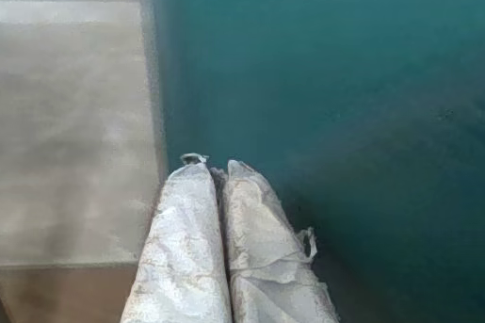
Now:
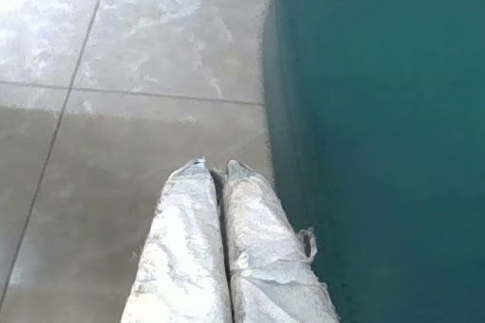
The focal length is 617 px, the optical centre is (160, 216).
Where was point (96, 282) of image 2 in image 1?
[22, 175]
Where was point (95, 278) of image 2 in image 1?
[21, 171]
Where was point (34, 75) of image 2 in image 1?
out of view
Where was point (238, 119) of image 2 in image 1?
[135, 15]
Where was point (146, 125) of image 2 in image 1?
[48, 30]
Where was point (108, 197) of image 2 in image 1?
[22, 99]
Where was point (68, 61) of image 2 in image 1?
out of view
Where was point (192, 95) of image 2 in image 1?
out of view
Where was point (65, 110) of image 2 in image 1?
out of view
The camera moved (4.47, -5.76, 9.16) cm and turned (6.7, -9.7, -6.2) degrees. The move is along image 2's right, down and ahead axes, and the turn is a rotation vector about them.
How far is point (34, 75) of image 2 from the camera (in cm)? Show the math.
Match in image 1: out of view, so can't triangulate
Depth by eye ≈ 119.2 cm
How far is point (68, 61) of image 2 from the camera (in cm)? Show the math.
Match in image 1: out of view, so can't triangulate
Depth by eye ≈ 122.2 cm
